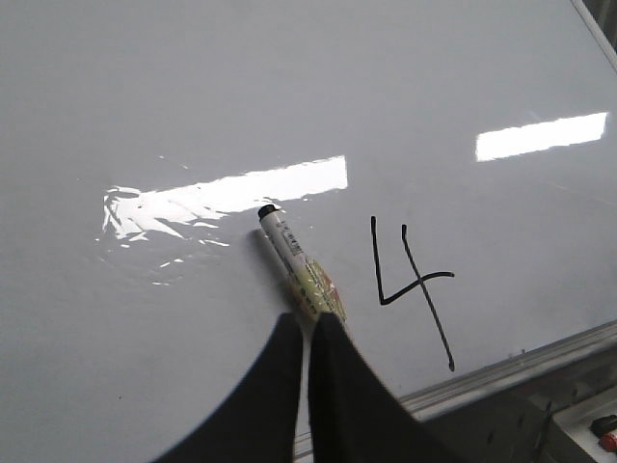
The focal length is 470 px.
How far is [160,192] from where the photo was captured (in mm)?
326

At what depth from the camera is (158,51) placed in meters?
0.371

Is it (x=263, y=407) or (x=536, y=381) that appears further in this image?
(x=536, y=381)

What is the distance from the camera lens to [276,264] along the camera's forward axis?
0.332 meters

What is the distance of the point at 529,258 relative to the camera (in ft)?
1.349

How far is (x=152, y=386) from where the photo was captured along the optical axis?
0.278 m

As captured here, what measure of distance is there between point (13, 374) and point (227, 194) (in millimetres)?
164

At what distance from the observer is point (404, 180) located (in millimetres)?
400

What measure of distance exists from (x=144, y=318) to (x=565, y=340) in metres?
0.323

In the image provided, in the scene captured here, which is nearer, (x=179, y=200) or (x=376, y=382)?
(x=376, y=382)

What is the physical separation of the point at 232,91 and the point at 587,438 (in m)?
0.506

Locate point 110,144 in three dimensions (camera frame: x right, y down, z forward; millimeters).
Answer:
(-136, -47, 328)

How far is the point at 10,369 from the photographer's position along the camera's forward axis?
0.853ft

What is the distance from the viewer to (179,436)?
0.896 ft

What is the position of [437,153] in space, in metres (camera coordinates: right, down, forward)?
(0.115, -0.052, 0.426)

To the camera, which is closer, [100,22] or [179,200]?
[179,200]

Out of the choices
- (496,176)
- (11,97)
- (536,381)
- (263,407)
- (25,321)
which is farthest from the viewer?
(496,176)

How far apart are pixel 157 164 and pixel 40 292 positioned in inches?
4.29

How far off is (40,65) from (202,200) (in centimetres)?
14.6

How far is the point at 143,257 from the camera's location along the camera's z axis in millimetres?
305

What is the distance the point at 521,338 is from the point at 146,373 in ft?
0.906

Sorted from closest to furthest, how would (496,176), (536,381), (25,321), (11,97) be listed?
1. (25,321)
2. (11,97)
3. (536,381)
4. (496,176)

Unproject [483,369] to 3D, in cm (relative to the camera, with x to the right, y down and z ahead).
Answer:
(12.7, 11.4, 34.8)
